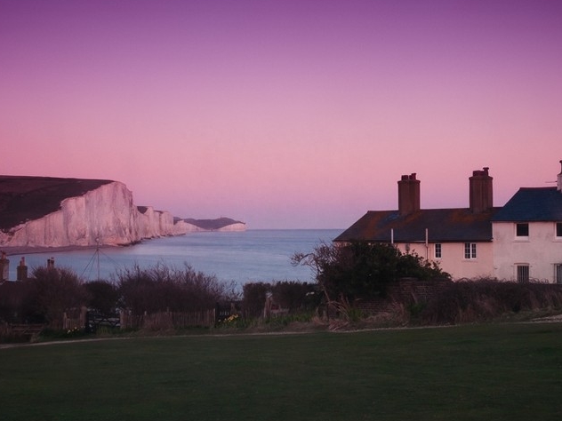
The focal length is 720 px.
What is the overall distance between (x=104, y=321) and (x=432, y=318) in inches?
819

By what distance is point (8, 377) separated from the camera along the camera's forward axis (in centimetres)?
1376

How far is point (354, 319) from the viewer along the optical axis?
1082 inches

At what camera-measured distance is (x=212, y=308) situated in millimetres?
38393

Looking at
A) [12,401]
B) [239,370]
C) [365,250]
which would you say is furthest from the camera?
[365,250]

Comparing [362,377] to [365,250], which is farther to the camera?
[365,250]

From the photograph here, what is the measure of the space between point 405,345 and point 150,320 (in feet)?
62.7

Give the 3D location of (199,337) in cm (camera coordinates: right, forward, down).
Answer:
(-285, 2535, 445)

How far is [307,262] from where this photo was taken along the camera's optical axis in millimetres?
34268

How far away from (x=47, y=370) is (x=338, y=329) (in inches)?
495

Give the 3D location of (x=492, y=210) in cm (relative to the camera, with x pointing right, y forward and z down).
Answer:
(1591, 5454, -2)

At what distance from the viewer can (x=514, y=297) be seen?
26.7 meters

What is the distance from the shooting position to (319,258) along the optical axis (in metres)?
32.8

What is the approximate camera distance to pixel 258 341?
2075cm

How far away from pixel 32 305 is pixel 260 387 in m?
31.5

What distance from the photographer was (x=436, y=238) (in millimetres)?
52639

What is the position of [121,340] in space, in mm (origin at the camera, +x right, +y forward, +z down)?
(-5568, 25205, 4553)

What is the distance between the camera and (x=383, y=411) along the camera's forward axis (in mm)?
8962

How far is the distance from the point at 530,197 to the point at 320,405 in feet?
144

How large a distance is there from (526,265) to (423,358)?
36.5 metres

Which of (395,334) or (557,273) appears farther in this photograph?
(557,273)

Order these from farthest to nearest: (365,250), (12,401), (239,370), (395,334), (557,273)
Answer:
(557,273) → (365,250) → (395,334) → (239,370) → (12,401)

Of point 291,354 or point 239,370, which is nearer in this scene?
point 239,370
